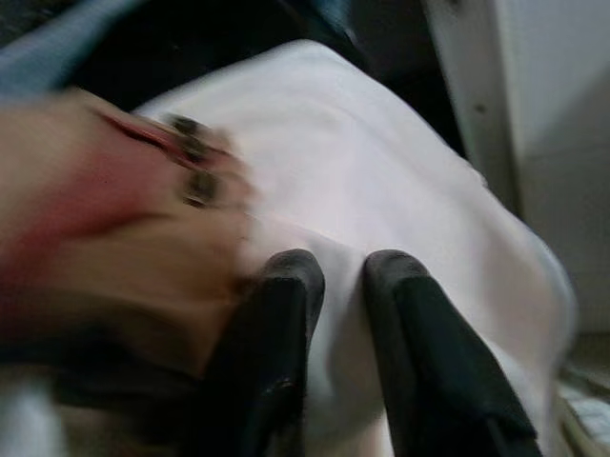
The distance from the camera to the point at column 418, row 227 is 15.9 cm.
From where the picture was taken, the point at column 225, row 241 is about 9.6 cm away.
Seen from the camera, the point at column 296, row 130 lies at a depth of 15.2 cm.
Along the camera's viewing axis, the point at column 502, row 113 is 34.5 cm out.
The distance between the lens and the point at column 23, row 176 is 8.7 cm.
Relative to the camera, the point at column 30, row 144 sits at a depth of 9.2 cm.
